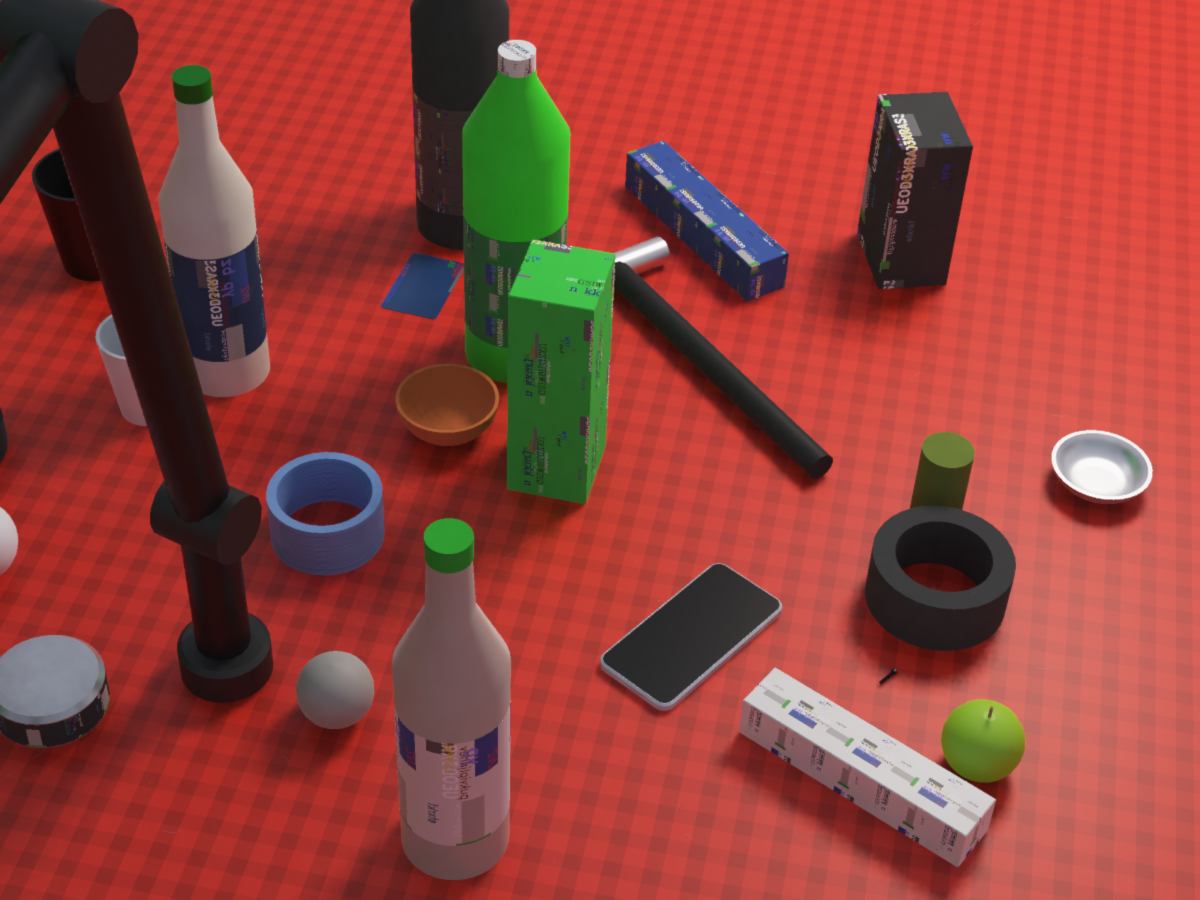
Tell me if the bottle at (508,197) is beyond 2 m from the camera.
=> no
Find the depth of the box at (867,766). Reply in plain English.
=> Around 1.43 m.
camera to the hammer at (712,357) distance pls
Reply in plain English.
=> Close to 1.77 m.
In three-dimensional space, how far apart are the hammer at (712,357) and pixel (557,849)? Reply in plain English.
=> It comes to 0.52 m.
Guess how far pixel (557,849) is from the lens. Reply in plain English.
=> That's 1.42 m.
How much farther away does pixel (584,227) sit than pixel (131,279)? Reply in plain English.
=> Around 0.74 m deeper.
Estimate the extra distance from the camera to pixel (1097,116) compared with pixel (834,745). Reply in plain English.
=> About 0.67 m.
